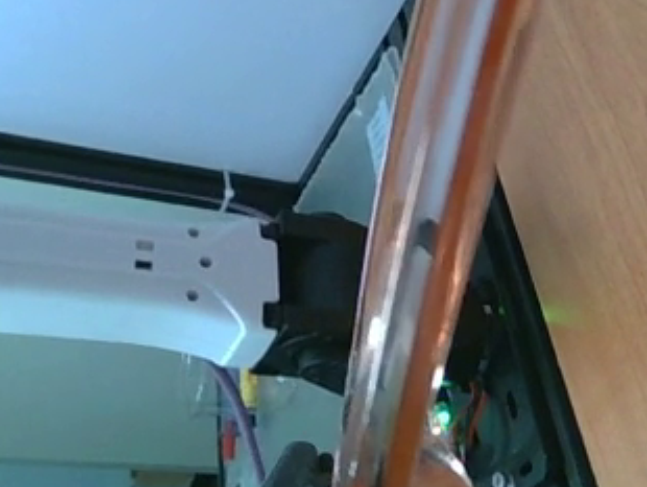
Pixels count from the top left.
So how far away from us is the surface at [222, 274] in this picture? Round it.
Maybe 0.40 m.
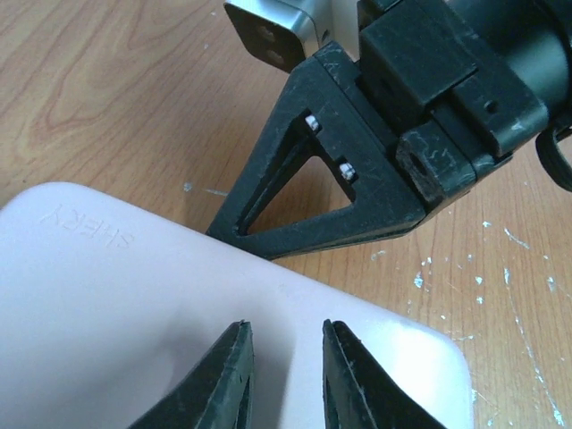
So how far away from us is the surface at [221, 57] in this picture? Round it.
Maybe 0.21 m.
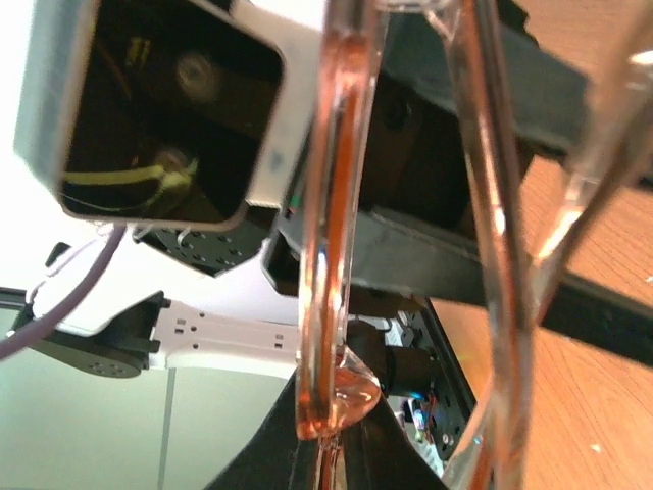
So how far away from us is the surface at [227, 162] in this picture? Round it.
Maybe 0.08 m.
